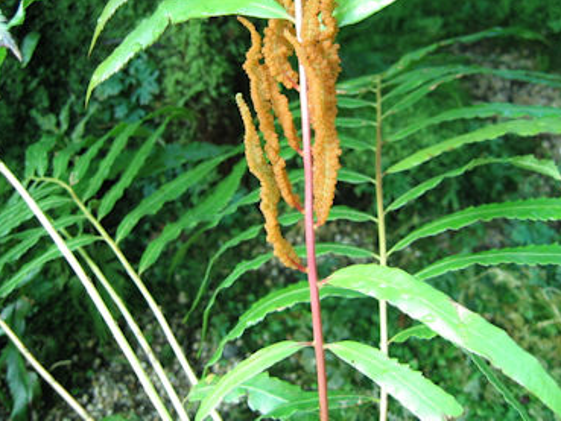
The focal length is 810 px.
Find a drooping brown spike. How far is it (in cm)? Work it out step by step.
Location: (266, 113)
Edges: (245, 18), (295, 208)
Size in pixels = sqrt((295 - 245)^2 + (208 - 18)^2) = 196 px
Actual size: about 8.7 cm
Depth = focal length * actual size / size in pixels = 810 * 8.7 / 196 = 36.0 cm
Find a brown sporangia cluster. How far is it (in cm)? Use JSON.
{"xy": [274, 99], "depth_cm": 35.9}
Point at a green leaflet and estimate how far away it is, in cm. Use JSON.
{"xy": [511, 128], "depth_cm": 47.2}
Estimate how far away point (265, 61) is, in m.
0.36
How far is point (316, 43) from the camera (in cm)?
33.9
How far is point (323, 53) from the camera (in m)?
0.34
